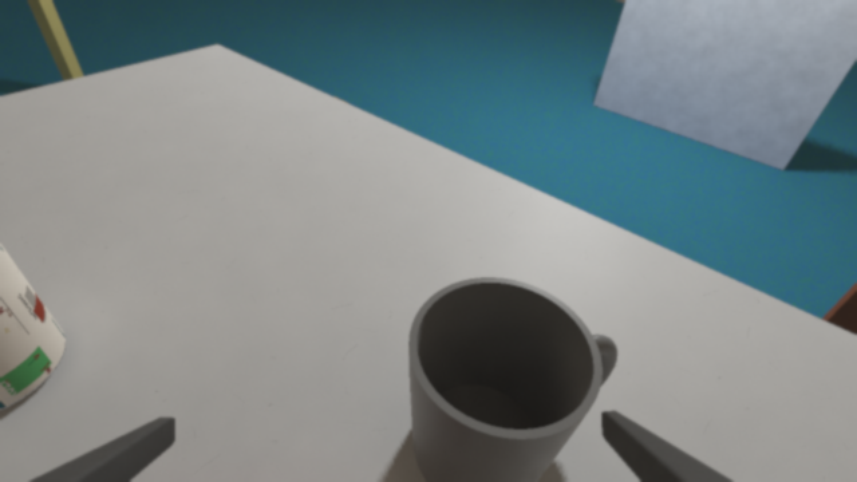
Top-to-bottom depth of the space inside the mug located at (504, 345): 87 millimetres
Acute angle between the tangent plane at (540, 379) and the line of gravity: 4°
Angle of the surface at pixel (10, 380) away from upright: 0°
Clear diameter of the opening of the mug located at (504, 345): 80 millimetres
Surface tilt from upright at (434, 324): 3°
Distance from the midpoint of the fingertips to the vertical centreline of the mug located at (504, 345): 85 millimetres
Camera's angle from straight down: 49°
